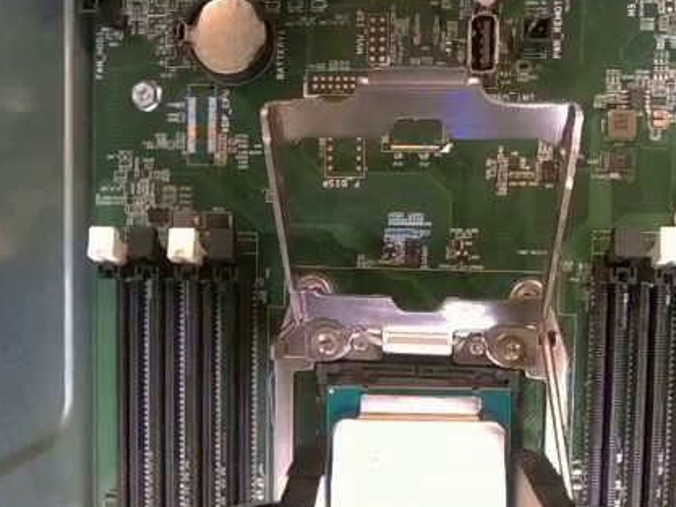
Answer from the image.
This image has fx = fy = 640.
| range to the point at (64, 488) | 169 millimeters |
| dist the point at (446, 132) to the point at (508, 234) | 30 millimeters |
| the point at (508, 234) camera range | 161 millimeters |
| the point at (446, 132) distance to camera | 163 millimeters |
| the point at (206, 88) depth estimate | 173 millimeters |
